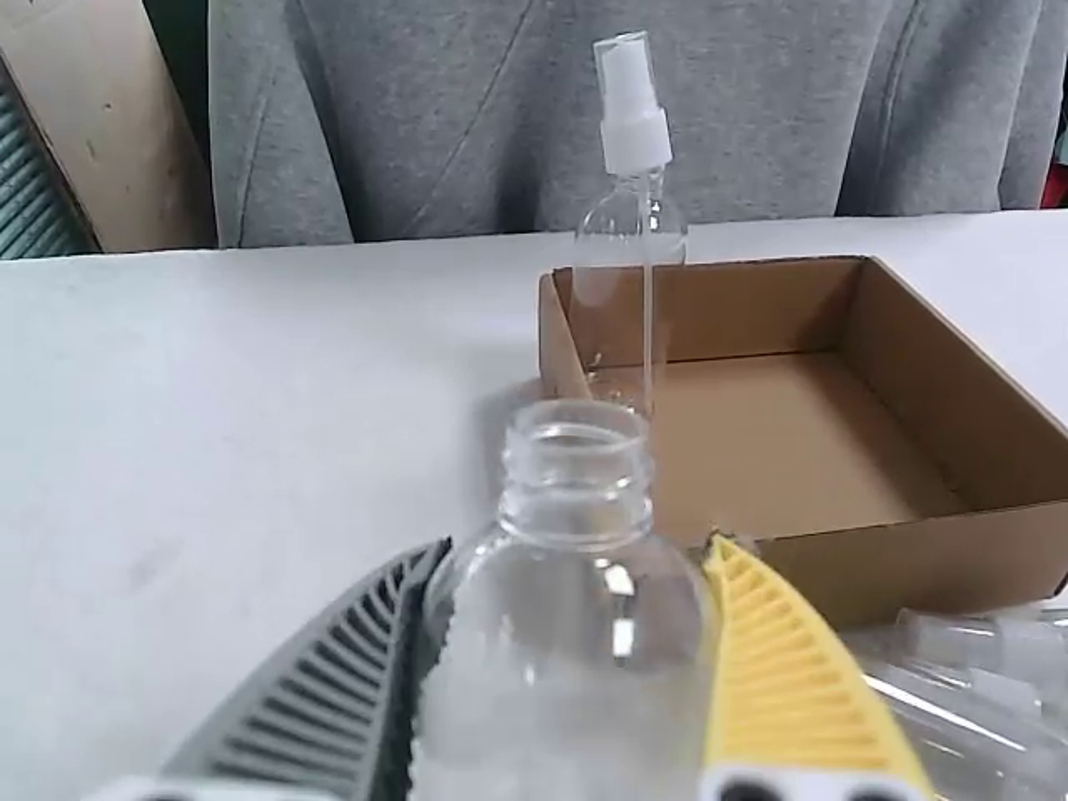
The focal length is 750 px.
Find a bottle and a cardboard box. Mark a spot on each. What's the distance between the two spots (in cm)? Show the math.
Bottle: at (631, 229), depth ≈ 29.1 cm
Cardboard box: at (831, 424), depth ≈ 36.8 cm
Difference across the image ≈ 13.2 cm
Depth difference = 36.8 - 29.1 = 7.7 cm
Distance = √(difference across the image² + depth difference²) = √(13.2² + 7.7²) = 15.3 cm
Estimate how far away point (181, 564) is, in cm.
30.7
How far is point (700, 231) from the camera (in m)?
0.563
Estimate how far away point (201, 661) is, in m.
0.272
